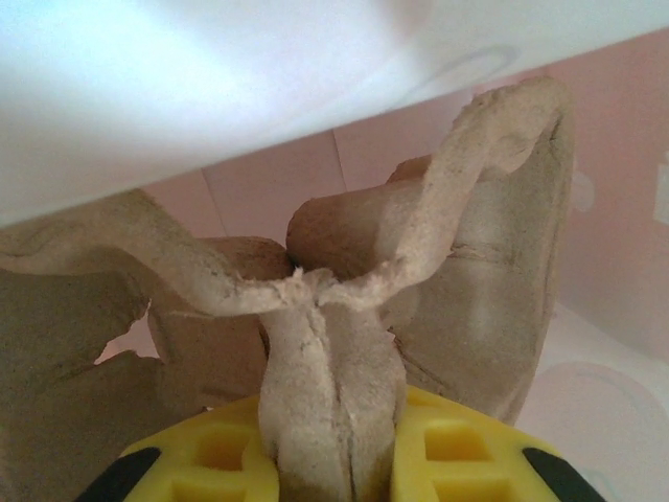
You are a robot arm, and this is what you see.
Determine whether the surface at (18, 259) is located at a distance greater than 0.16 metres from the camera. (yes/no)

No.

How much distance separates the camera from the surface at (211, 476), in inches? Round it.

2 inches.

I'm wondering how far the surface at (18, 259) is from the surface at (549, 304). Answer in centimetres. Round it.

13 centimetres.

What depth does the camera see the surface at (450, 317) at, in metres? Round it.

0.13 metres.

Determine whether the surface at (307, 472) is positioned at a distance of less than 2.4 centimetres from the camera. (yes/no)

No.

